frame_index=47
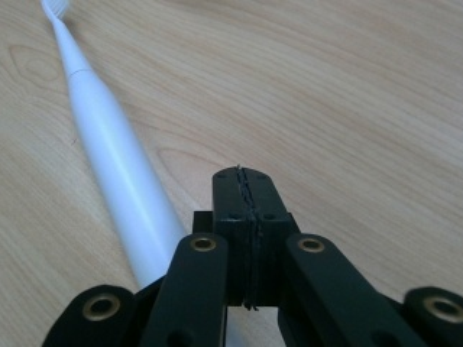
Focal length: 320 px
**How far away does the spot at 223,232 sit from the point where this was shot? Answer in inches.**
3.1in

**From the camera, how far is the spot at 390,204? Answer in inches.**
5.9in

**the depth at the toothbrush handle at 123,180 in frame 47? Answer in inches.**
5.3in

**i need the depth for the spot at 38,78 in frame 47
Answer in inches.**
7.0in

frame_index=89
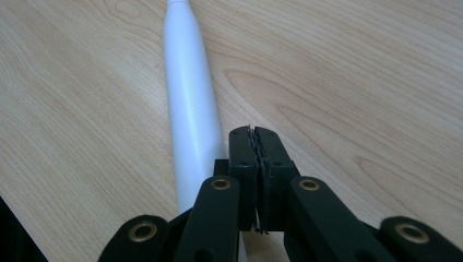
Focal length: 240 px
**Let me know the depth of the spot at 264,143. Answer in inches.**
3.5in

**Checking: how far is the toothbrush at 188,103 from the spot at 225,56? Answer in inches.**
1.8in

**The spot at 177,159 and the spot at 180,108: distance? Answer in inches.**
1.1in

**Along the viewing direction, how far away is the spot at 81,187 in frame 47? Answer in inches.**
5.8in

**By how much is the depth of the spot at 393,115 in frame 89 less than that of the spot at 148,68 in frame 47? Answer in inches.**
2.2in

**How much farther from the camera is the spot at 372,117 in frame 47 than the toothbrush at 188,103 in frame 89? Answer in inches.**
1.9in

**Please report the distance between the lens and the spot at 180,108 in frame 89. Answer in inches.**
5.0in

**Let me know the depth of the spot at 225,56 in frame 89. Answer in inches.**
6.0in

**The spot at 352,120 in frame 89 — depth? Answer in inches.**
5.2in

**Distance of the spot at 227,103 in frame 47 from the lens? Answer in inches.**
6.9in

